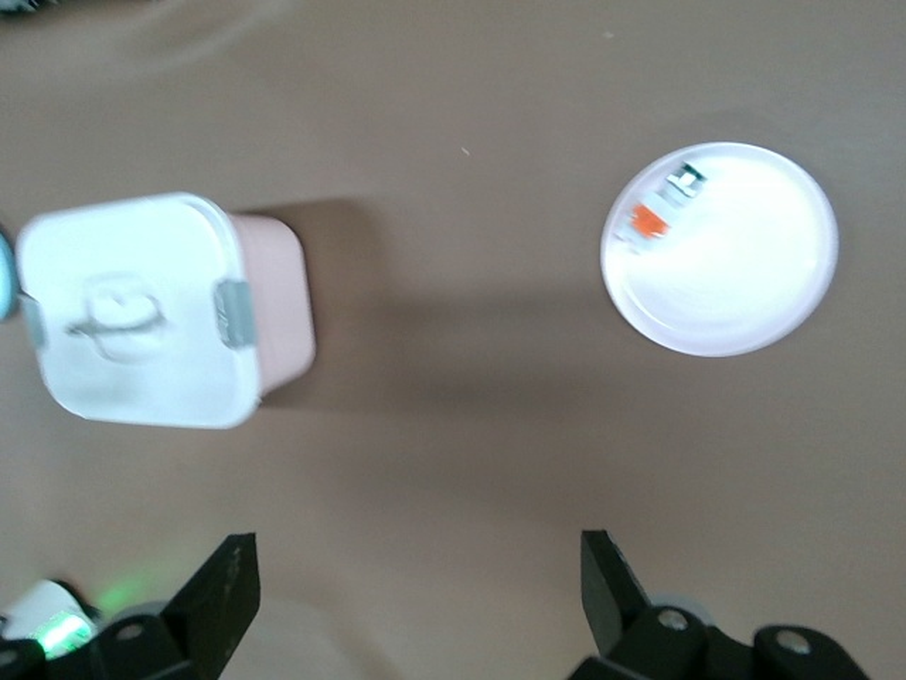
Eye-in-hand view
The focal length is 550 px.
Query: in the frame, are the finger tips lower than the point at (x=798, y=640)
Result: no
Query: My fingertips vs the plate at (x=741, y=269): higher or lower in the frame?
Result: lower
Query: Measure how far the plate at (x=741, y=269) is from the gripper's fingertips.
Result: approximately 0.435 m
